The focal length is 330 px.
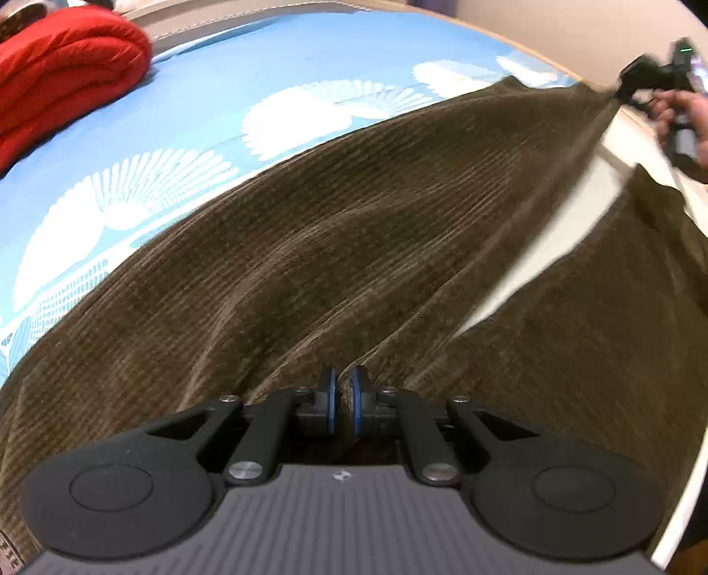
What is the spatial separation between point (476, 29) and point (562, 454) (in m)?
1.083

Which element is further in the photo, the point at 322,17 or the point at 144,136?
the point at 322,17

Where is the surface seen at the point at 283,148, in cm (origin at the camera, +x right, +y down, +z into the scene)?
(-7.0, -16.1, 32.7)

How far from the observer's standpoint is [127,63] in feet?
1.345

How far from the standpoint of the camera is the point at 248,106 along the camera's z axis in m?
0.387

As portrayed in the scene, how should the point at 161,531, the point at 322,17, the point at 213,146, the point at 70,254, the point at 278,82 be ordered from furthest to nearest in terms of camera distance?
the point at 322,17
the point at 278,82
the point at 213,146
the point at 70,254
the point at 161,531

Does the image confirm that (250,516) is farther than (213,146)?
No

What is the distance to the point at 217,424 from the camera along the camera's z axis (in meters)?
0.078

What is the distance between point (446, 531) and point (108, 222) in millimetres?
367

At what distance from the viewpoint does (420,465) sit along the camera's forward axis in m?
0.061

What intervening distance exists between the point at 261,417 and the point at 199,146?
0.364 m

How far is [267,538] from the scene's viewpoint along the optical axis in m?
0.041

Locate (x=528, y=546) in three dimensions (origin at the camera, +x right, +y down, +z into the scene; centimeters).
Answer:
(2.9, 4.1, 3.5)

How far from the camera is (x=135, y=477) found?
4.9 centimetres

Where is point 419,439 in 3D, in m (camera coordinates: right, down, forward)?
(0.017, 0.035, 0.072)

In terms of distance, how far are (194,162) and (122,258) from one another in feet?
0.461

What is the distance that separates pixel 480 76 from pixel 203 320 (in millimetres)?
659

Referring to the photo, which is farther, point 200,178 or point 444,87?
point 444,87

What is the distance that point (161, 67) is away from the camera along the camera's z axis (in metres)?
0.540

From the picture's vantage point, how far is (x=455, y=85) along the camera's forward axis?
1.512 feet

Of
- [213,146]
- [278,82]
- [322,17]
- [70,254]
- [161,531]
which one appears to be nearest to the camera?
[161,531]

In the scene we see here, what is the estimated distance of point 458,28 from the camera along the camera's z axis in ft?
2.239

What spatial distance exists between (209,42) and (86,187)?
2.014 feet
